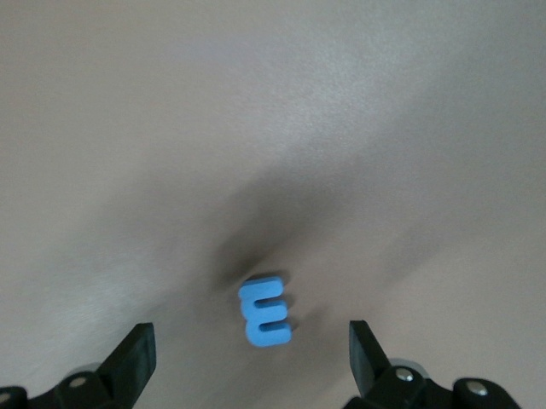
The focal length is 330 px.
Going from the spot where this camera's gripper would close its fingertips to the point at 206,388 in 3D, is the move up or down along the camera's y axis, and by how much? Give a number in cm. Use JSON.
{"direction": "down", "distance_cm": 5.0}

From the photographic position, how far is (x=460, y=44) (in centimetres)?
17.0

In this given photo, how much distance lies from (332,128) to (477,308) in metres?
0.13

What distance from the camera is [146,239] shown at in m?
0.18

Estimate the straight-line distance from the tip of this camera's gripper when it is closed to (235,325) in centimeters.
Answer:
3.1

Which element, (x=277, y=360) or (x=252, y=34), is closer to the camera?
(x=252, y=34)

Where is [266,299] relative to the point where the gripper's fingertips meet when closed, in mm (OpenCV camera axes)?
(6, -6, 24)

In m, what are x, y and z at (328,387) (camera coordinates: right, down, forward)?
(0.032, 0.108, 0.195)

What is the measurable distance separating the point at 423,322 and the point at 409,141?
0.341ft

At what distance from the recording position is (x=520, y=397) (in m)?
0.19

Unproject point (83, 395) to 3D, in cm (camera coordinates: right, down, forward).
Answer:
(-5.6, 5.6, 9.6)

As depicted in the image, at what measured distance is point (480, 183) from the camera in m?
0.18

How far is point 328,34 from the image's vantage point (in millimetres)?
170

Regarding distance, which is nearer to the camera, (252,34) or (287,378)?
(252,34)

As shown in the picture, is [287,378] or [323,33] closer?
[323,33]

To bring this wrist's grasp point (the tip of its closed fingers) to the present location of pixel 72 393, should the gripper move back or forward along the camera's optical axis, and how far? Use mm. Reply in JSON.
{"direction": "back", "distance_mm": 67}

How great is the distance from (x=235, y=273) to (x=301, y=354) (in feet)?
0.20

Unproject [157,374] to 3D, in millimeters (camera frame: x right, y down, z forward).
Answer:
(-70, 101, 196)

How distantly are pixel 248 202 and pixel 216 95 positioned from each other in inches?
2.34

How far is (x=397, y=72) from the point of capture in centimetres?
17.2

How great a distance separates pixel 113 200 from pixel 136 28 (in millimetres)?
92

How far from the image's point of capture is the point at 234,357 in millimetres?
193

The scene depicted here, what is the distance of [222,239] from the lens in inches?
7.27

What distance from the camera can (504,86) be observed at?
172 millimetres
